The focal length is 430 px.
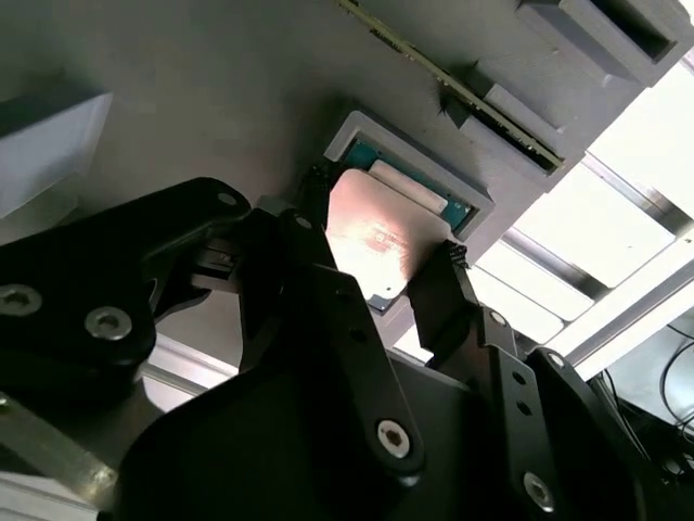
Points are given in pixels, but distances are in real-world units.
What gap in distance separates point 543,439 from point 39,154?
0.144 metres

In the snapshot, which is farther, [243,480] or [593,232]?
[593,232]

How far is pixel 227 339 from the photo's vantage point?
0.647 ft

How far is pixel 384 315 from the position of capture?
0.543ft

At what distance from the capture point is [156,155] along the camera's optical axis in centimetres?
15.0

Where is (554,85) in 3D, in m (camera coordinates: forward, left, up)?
(0.132, -0.065, 0.054)

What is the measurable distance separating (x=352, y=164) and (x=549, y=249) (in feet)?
0.304

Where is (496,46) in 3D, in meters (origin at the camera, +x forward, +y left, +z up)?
(0.127, -0.045, 0.063)

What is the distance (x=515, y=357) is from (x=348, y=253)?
0.064m

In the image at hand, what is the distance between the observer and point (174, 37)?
0.129 m

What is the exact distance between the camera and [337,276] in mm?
92

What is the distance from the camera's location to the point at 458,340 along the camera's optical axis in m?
0.123

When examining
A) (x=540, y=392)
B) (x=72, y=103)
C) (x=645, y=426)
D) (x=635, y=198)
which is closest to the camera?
(x=540, y=392)

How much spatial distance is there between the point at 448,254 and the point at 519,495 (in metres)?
0.088

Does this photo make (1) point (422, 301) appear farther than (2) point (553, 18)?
Yes

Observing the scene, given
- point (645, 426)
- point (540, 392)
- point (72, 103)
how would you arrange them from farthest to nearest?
point (645, 426) > point (72, 103) > point (540, 392)

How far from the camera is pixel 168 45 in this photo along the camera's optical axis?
13.0 cm

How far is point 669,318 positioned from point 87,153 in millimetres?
248

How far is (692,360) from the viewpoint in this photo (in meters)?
1.173

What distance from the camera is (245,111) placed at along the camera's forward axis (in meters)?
0.140

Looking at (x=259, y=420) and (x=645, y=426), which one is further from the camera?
(x=645, y=426)

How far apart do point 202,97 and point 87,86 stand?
37 millimetres

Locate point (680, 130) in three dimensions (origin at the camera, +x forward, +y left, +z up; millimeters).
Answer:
(147, -116, 44)
